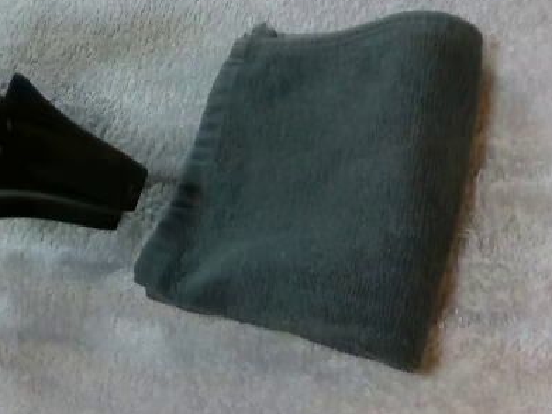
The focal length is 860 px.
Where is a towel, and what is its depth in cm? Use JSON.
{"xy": [309, 226], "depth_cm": 37.6}
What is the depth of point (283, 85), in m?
0.41
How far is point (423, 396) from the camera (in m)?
0.34
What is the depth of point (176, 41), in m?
0.46
